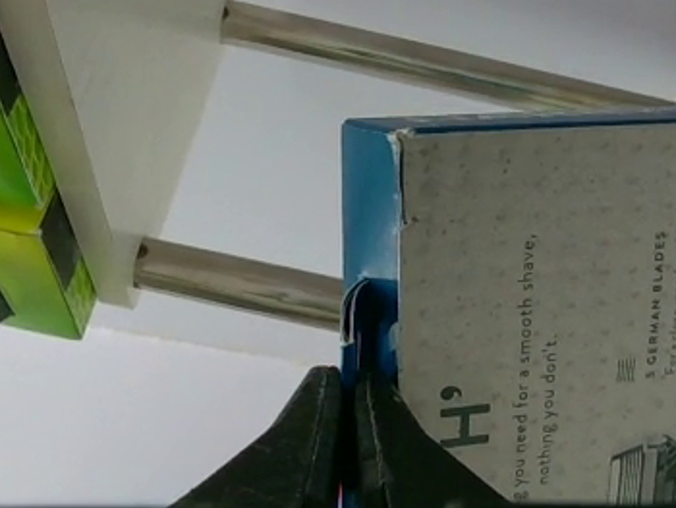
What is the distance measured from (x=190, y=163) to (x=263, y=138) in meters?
0.079

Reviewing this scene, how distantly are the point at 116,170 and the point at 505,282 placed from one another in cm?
19.8

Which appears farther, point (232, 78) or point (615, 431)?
point (232, 78)

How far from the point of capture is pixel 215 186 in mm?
660

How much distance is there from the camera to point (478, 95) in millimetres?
433

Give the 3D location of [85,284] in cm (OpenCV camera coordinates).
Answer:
(-10.8, 1.3, 32.7)

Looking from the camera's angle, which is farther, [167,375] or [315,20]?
[167,375]

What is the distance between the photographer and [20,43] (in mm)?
210

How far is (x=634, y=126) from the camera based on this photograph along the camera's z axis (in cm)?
12.4

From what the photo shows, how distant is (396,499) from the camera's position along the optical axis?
3.17 inches

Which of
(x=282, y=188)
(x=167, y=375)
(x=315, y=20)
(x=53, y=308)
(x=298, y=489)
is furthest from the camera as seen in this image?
(x=167, y=375)

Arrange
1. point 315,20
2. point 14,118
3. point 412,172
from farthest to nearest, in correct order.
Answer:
point 315,20 > point 14,118 > point 412,172

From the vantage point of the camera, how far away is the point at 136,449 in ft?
3.006

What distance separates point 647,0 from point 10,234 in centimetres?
34.7

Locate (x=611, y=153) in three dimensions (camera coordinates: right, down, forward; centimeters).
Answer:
(4.5, -1.6, 12.4)

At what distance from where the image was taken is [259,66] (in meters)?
0.519

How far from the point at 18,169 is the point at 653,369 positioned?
7.79 inches

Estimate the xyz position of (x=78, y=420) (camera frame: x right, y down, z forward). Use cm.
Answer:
(-31.6, 20.2, 92.3)

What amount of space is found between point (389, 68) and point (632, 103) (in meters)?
0.142

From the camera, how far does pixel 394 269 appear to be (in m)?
0.127

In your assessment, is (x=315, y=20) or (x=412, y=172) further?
(x=315, y=20)

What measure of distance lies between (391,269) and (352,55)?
316mm

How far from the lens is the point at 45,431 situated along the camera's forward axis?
91.1cm
